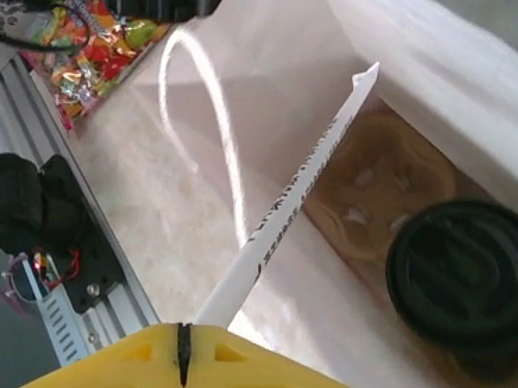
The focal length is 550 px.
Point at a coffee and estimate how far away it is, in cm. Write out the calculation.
Pixel: (468, 272)
Edge pixels: (437, 344), (513, 212)
Span in the image = √((513 - 437)² + (344 - 212)²) = 152 px
Physical span ≈ 8.6 cm
Distance from the camera = focal length × physical span / span in the image = 550 × 8.6 / 152 = 31.1 cm
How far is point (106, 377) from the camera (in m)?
0.07
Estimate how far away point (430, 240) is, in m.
0.32
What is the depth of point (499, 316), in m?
0.29
